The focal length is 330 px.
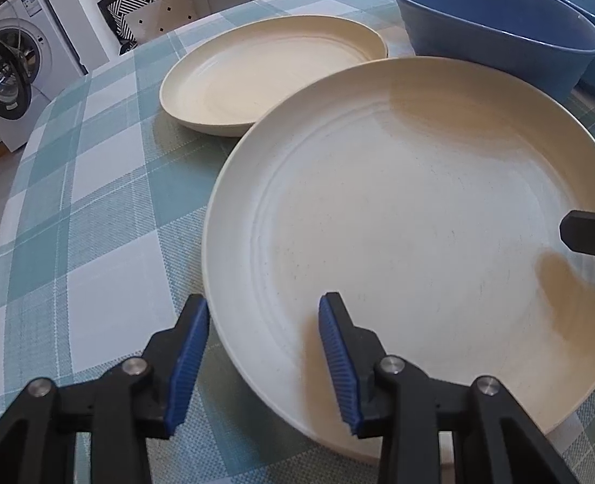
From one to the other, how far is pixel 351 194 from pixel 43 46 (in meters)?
1.67

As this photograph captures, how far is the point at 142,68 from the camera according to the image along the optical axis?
36.0 centimetres

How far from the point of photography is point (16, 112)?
40.21 inches

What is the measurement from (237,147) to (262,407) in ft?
0.40

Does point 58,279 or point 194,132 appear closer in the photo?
point 58,279

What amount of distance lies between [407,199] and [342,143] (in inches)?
1.91

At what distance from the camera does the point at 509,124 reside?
151mm

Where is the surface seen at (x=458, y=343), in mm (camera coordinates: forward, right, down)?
(119, 66, 42)

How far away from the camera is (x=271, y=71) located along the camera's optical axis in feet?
0.92

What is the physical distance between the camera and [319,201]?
6.37 inches

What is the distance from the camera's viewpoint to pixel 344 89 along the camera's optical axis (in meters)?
0.17

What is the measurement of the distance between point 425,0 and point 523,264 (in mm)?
222

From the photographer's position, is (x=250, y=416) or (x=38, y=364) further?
(x=38, y=364)

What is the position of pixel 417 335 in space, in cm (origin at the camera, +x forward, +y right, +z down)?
(12.5, 4.9, 3.8)

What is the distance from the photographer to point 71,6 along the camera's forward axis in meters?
0.94

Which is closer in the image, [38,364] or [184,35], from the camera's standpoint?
[38,364]

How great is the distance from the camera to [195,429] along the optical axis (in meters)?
0.13
